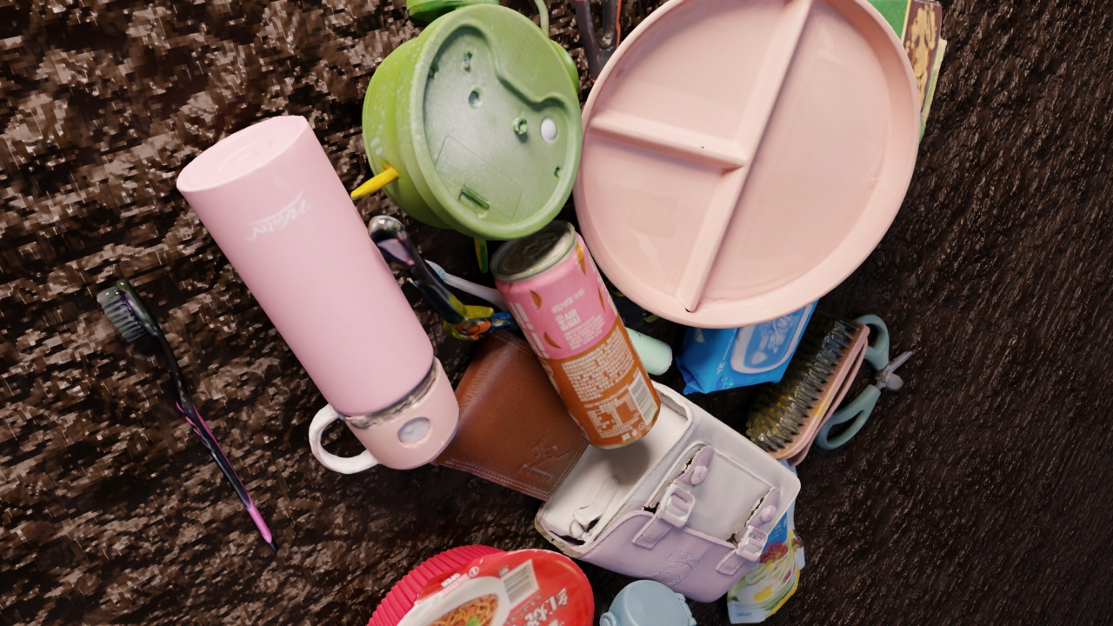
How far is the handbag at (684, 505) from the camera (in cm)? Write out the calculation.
Edge pixels: (585, 449), (756, 563)
Actual size across the view ≈ 16.4 cm
Apparent size = √((756 - 585)² + (563 - 449)²) = 206 px
Focal length ≈ 800 px
Depth = focal length × actual size / apparent size = 800 × 16.4 / 206 = 63.7 cm
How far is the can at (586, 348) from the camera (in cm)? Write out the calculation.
Edge pixels: (526, 236), (630, 443)
Actual size across the view ≈ 14.4 cm
Apparent size = √((630 - 526)² + (443 - 236)²) = 232 px
Depth = focal length × actual size / apparent size = 800 × 14.4 / 232 = 49.7 cm
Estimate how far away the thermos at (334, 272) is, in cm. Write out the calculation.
Edge pixels: (235, 132), (408, 468)
Actual size across the view ≈ 19.8 cm
Apparent size = √((408 - 235)² + (468 - 132)²) = 378 px
Depth = focal length × actual size / apparent size = 800 × 19.8 / 378 = 41.9 cm
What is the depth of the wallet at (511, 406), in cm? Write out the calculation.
Edge pixels: (526, 342), (480, 477)
Actual size across the view ≈ 9.8 cm
Apparent size = √((526 - 480)² + (477 - 342)²) = 143 px
Depth = focal length × actual size / apparent size = 800 × 9.8 / 143 = 54.8 cm
